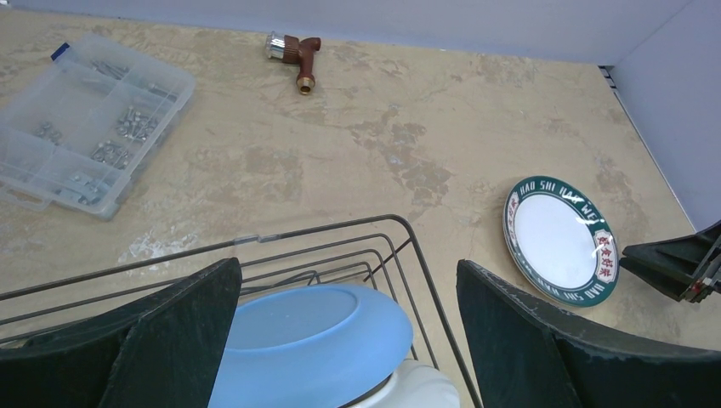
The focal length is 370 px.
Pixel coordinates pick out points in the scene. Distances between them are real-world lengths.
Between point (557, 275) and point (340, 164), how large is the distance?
0.35m

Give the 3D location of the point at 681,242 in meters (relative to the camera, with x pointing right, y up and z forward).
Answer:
(0.423, -0.050, 0.485)

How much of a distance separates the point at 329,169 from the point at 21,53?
1.311ft

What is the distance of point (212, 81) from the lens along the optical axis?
0.51 m

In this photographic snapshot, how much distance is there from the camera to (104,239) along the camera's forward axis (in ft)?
1.26

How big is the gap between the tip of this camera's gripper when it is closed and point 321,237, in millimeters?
313

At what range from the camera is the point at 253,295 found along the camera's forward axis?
40.7cm

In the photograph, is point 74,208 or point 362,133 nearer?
point 74,208

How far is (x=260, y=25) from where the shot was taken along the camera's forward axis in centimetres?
57.0

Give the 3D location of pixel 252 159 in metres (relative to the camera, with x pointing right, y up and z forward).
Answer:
(-0.145, 0.060, 0.475)

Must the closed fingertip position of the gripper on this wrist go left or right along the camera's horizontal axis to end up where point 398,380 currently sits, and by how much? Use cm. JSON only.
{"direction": "right", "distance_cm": 3.2}

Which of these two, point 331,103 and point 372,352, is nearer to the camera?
point 372,352

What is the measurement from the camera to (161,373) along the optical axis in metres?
0.09

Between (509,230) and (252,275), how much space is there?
355 mm

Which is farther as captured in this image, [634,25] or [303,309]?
[634,25]

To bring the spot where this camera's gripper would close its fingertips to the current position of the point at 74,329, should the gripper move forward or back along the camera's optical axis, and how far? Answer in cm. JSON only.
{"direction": "back", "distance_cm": 7.0}

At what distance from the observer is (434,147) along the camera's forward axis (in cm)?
57.5

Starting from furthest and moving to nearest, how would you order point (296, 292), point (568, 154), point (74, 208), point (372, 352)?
1. point (568, 154)
2. point (74, 208)
3. point (296, 292)
4. point (372, 352)

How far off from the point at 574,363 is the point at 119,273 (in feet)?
1.41

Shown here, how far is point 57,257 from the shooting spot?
36.6cm

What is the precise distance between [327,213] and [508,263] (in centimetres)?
26.8

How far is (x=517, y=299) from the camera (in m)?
0.10

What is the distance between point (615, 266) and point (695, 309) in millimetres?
183

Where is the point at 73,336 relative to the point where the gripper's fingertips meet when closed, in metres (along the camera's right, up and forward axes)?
(-0.052, -0.002, -0.075)

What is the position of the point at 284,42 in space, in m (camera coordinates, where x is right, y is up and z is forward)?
(-0.118, 0.238, 0.532)

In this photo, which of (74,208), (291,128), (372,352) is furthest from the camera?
(291,128)

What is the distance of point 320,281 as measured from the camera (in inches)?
16.83
